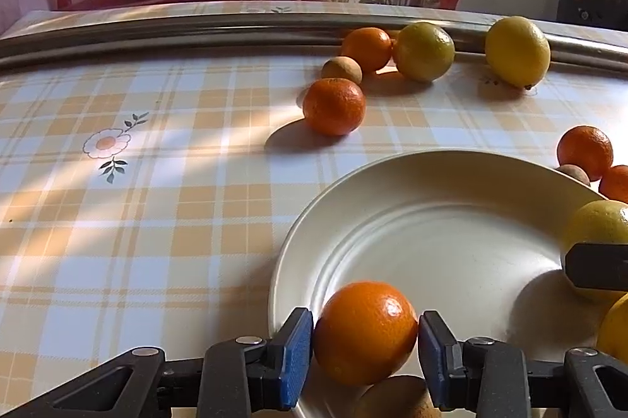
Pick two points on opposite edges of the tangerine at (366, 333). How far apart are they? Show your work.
Actual size ≈ 3.4 cm
Edge pixels: (366, 280), (366, 385)
Size in the image = 385 − 280 = 105 px
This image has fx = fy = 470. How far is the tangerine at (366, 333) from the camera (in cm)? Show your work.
Distance from the camera = focal length × actual size ÷ size in the image = 470 × 3.4 ÷ 105 = 15.2 cm
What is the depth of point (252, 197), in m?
0.242
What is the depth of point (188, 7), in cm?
43.9
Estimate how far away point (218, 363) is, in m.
0.091
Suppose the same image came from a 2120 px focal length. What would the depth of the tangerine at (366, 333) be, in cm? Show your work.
Distance from the camera = focal length × actual size ÷ size in the image = 2120 × 3.4 ÷ 105 = 68.6 cm
